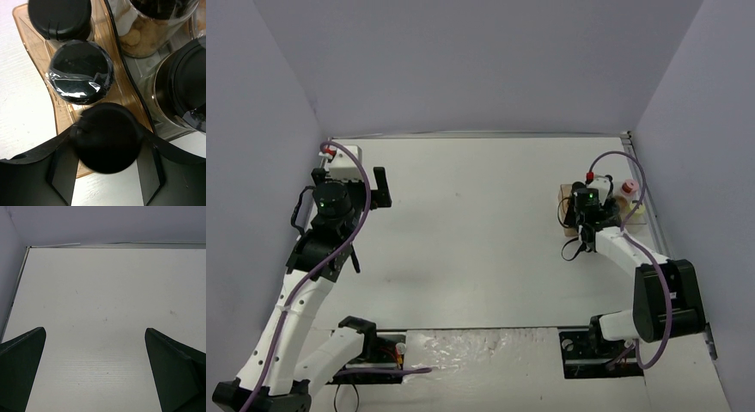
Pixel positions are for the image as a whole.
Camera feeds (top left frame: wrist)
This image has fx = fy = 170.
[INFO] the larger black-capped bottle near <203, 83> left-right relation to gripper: right
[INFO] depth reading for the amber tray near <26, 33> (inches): 8.3
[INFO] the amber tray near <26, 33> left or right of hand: left
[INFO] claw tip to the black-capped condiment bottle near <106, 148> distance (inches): 1.5
